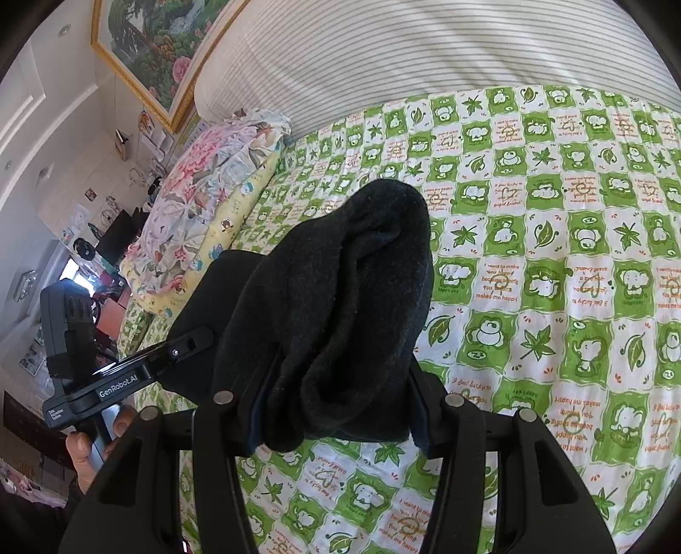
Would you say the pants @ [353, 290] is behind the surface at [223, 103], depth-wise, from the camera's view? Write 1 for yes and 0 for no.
0
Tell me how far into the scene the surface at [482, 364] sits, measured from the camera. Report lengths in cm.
15.4 cm.
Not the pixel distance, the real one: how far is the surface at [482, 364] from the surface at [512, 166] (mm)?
201 mm.
